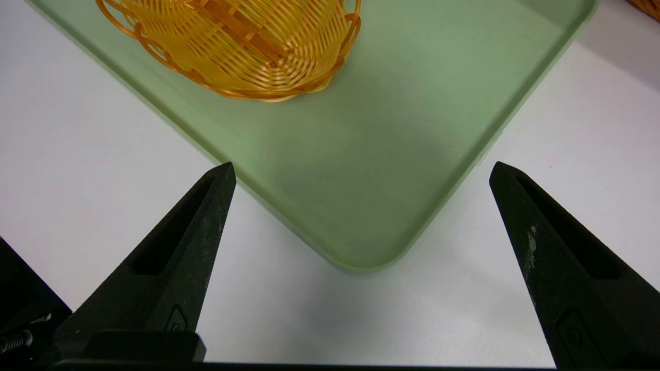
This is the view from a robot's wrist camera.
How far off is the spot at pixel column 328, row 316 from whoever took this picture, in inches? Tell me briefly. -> Depth: 8.4 inches.
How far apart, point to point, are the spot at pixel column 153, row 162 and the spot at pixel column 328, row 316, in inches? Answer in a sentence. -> My estimate is 6.4 inches.
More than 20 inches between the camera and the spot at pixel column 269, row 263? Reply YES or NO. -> NO
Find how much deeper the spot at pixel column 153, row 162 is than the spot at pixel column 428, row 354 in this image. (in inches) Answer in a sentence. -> Depth difference is 1.4 inches.
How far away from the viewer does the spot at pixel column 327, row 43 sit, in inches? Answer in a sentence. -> I'd estimate 8.8 inches.
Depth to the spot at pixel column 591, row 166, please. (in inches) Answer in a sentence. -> The depth is 8.6 inches.
